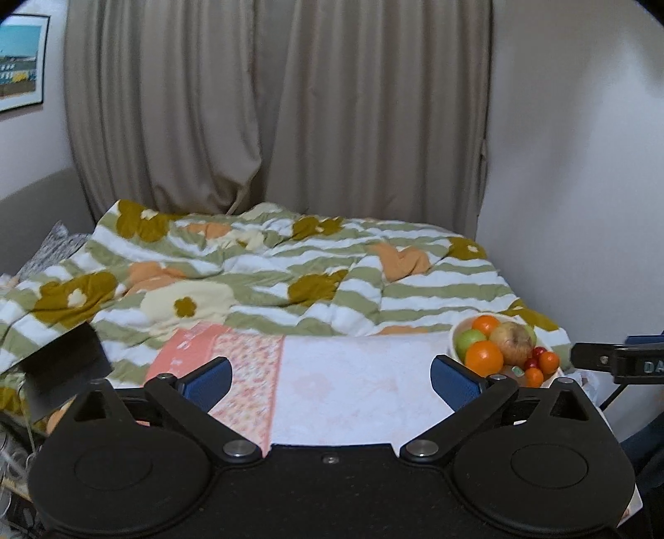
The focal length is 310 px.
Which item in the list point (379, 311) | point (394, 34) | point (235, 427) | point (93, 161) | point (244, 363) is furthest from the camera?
point (93, 161)

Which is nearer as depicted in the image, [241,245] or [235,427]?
[235,427]

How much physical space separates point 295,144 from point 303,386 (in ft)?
4.045

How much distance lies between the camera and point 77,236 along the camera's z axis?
1060mm

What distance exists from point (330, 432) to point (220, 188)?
131.8 centimetres

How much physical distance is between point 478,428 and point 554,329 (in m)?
0.790

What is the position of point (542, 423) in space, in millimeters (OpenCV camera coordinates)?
(54, 35, 61)

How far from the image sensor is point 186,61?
991mm

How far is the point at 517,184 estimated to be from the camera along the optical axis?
1086 millimetres

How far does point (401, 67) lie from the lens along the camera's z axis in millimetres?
1134

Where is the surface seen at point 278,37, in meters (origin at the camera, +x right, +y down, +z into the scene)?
(-0.241, -1.123, 1.035)

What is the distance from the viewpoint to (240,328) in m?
0.776

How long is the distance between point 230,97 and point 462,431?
142.7cm

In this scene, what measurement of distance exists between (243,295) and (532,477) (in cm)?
87.4

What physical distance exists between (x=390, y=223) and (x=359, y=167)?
1.038 ft

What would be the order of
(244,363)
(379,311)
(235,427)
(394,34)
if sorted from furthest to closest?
(394,34), (379,311), (244,363), (235,427)

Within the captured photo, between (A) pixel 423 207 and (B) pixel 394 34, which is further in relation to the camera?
(A) pixel 423 207

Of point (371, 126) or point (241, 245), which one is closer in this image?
point (241, 245)

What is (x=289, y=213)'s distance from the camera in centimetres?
140.7

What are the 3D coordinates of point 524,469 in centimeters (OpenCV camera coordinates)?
(4.0, 3.7, 4.7)

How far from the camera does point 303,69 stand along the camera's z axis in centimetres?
113.8

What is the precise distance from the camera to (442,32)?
3.343 feet

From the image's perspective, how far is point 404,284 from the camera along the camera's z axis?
3.297ft
